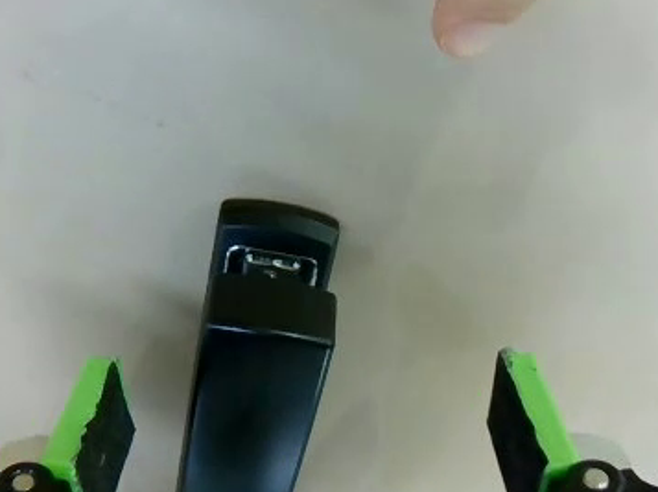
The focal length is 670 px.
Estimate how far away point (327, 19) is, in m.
0.17
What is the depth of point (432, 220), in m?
0.18
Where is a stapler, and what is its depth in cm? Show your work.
Position in the image: (255, 413)
Endpoints: (190, 389), (318, 408)
Apparent size = √((318 − 190)² + (408 − 389)²) = 129 px
Real size ≈ 2.8 cm
Distance = focal length × real size ÷ apparent size = 670 × 2.8 ÷ 129 = 14.5 cm
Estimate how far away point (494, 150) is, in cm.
17.9
